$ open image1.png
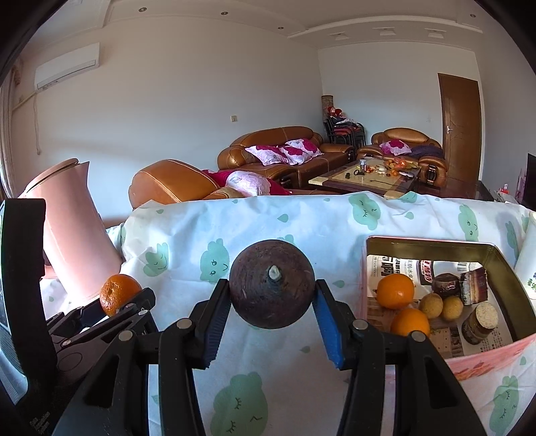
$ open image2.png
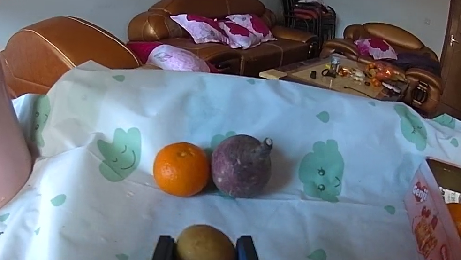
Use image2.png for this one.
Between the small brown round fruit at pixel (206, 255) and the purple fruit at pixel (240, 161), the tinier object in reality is the small brown round fruit.
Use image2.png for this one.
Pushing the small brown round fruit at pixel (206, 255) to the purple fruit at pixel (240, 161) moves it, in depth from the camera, farther
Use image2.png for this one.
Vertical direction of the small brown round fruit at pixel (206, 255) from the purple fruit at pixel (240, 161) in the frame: down
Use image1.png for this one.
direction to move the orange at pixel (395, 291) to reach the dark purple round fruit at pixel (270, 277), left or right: left
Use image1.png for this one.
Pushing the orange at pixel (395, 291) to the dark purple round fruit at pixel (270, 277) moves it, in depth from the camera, closer
